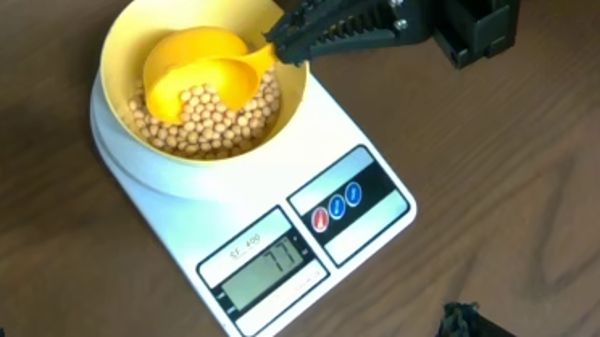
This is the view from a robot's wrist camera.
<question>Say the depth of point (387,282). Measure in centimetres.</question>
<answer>Point (387,282) sits about 36.1 centimetres away.</answer>
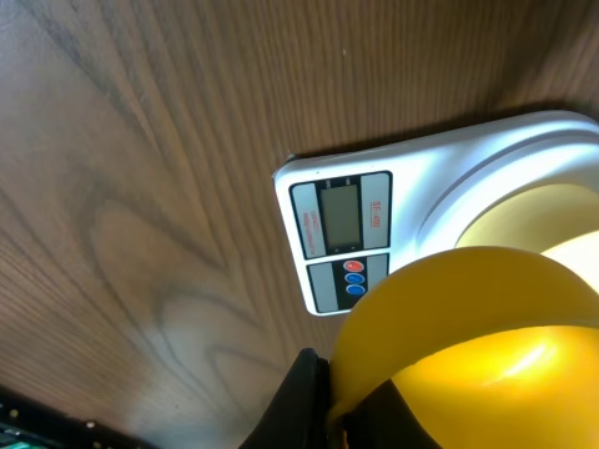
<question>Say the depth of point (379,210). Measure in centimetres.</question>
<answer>Point (379,210) sits about 23.2 centimetres away.</answer>
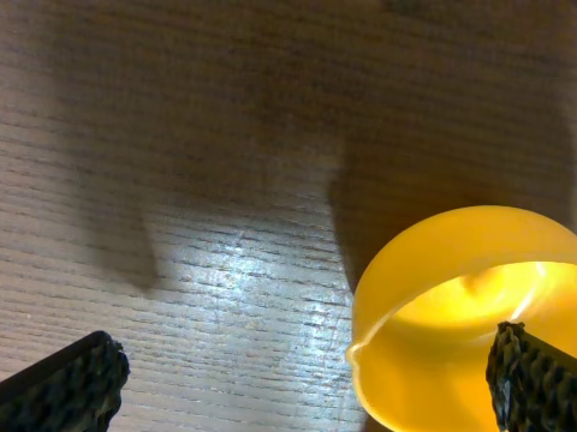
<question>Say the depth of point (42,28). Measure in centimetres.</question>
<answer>Point (42,28) sits about 8.7 centimetres away.</answer>
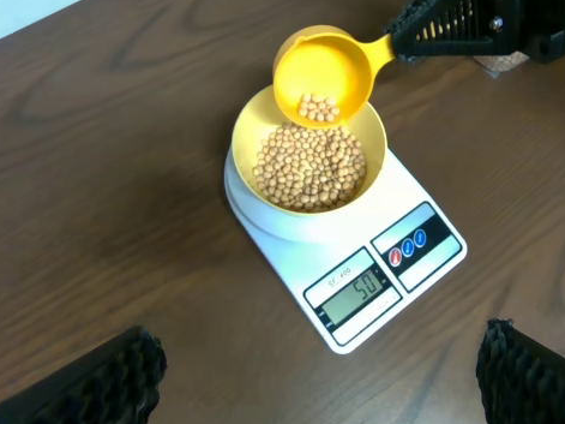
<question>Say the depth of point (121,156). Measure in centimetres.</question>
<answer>Point (121,156) sits about 39.8 centimetres away.</answer>
